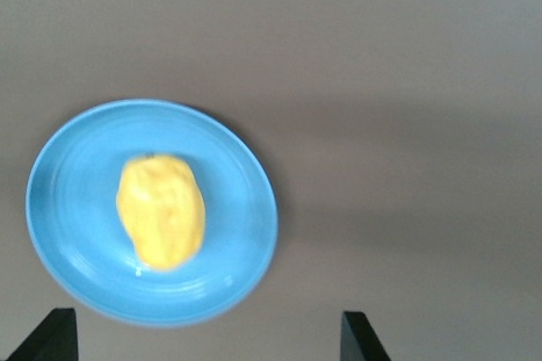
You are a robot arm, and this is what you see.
Should a planner that only sees the right half of the picture be able to grasp the blue plate at (79, 236)?

no

For a person standing where the camera is and facing the same way, which hand, right or left, is farther from the blue plate at (79, 236)?

right

